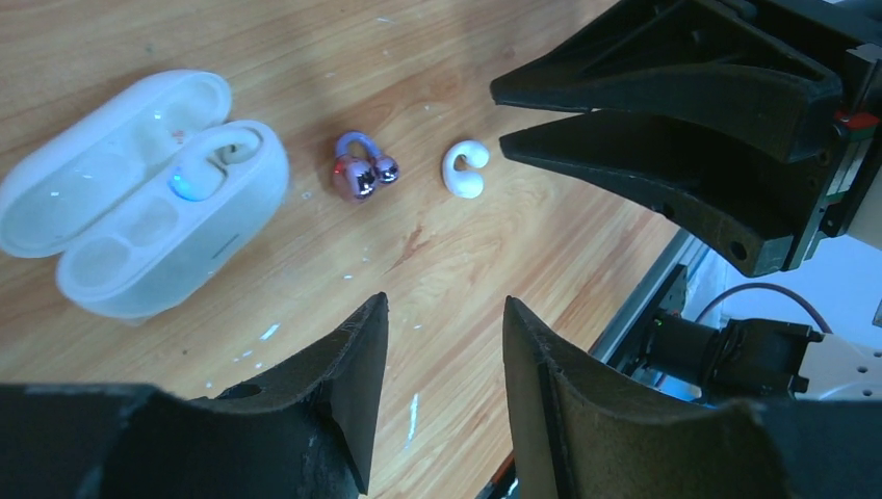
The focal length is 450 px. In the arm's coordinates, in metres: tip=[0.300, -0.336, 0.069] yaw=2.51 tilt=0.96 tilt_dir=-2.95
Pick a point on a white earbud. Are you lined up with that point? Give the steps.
White earbud: at (464, 182)
Going straight down, the gripper lands at: (345, 268)
Gap right in the image ≈ 0.060 m
Gap up in the image ≈ 0.034 m
Image right, in the arm's axes = (cos(yaw), sin(yaw)) = (cos(2.51), sin(2.51)) = (-0.807, 0.590)
Image up, in the arm's axes = (-sin(yaw), cos(yaw)) = (-0.590, -0.807)
Move = gap right × image right + gap up × image up = 0.060 × (-0.807, 0.590) + 0.034 × (-0.590, -0.807) = (-0.068, 0.008) m
Goal = tip + move = (0.300, -0.336) + (-0.068, 0.008) = (0.232, -0.328) m
Length of the move = √((-0.068)² + 0.008²) = 0.068 m
Lined up (within 0.02 m)? 0.068 ≥ 0.02, so no
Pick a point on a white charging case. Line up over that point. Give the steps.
White charging case: at (93, 208)
Going straight down, the gripper lands at: (345, 268)
Gap right in the image ≈ -0.083 m
Gap up in the image ≈ 0.036 m
Image right, in the arm's axes = (cos(yaw), sin(yaw)) = (cos(2.51), sin(2.51)) = (-0.807, 0.590)
Image up, in the arm's axes = (-sin(yaw), cos(yaw)) = (-0.590, -0.807)
Move = gap right × image right + gap up × image up = -0.083 × (-0.807, 0.590) + 0.036 × (-0.590, -0.807) = (0.046, -0.078) m
Goal = tip + move = (0.300, -0.336) + (0.046, -0.078) = (0.346, -0.414) m
Length of the move = √(0.046² + (-0.078)²) = 0.091 m
Already lined up (within 0.02 m)? 0.091 ≥ 0.02, so no
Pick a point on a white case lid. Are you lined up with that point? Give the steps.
White case lid: at (75, 177)
Going straight down, the gripper lands at: (345, 268)
Gap right in the image ≈ -0.085 m
Gap up in the image ≈ 0.044 m
Image right, in the arm's axes = (cos(yaw), sin(yaw)) = (cos(2.51), sin(2.51)) = (-0.807, 0.590)
Image up, in the arm's axes = (-sin(yaw), cos(yaw)) = (-0.590, -0.807)
Move = gap right × image right + gap up × image up = -0.085 × (-0.807, 0.590) + 0.044 × (-0.590, -0.807) = (0.043, -0.086) m
Goal = tip + move = (0.300, -0.336) + (0.043, -0.086) = (0.343, -0.422) m
Length of the move = √(0.043² + (-0.086)²) = 0.096 m
Lined up (within 0.02 m)? 0.096 ≥ 0.02, so no
